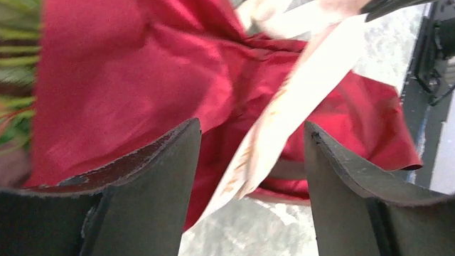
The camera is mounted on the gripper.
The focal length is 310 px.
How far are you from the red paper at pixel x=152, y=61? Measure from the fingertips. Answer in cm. 7.9 centimeters.
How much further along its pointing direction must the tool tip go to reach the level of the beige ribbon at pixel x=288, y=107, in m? That'd be 0.038 meters.
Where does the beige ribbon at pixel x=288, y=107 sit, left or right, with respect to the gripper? Hmm, right.
